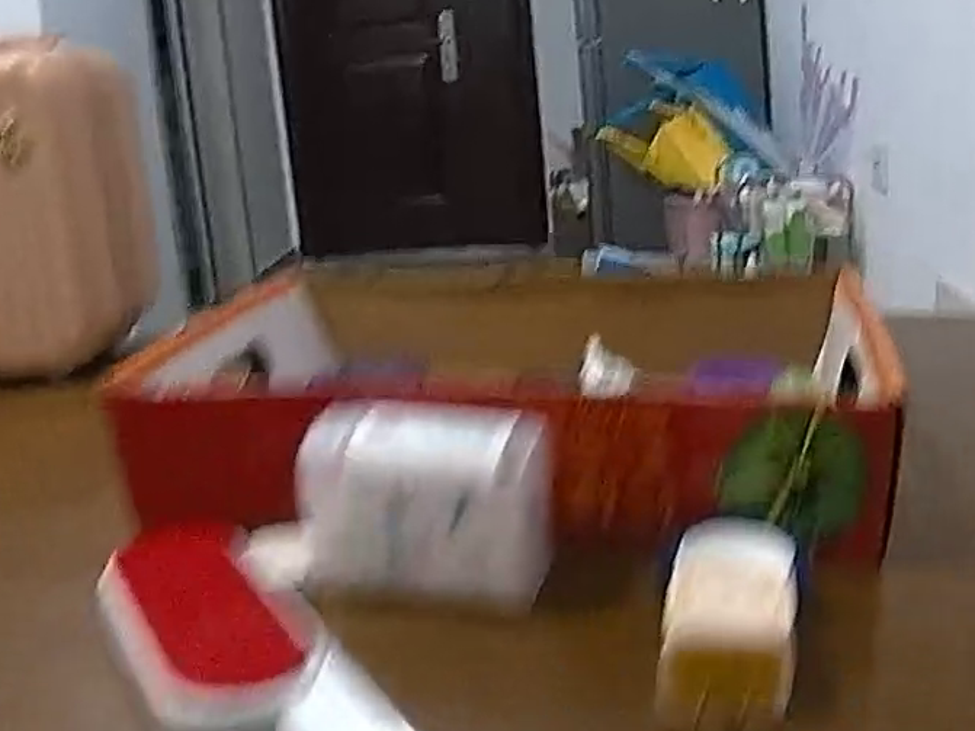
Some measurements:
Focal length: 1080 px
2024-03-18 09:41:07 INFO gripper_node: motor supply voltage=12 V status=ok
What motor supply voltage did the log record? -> The log recorded a motor supply voltage of 12 V.
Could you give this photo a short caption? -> A blurry indoor view of an open box on a brown surface with assorted small objects around it.
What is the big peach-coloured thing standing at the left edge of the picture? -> It looks like a hard-shell suitcase.
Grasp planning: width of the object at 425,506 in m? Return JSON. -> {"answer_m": 0.093}
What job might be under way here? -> It looks like small items are being sorted or packed into a box, though the blur makes it hard to be certain.
